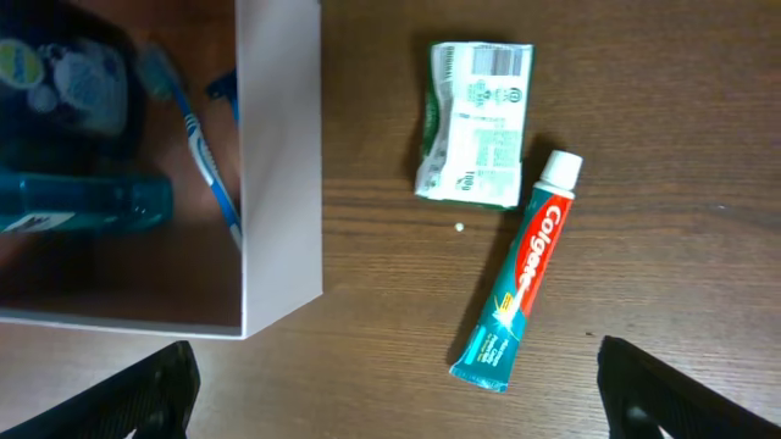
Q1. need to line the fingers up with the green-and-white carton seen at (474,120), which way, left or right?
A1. right

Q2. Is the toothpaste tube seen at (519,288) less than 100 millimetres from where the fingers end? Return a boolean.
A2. false

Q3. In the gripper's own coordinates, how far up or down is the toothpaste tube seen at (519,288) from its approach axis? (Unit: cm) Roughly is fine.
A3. 6 down

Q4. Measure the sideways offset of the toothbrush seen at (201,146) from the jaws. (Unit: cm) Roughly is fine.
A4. 13 to the left

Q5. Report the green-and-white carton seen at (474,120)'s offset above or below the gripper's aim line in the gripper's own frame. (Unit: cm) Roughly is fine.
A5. 3 up

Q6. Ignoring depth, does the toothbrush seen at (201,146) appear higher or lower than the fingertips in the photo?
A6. higher

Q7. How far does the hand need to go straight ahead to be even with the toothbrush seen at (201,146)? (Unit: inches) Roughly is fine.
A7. 8

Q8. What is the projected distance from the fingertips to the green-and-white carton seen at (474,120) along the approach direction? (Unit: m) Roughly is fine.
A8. 0.14

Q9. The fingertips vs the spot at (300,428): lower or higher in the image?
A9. higher

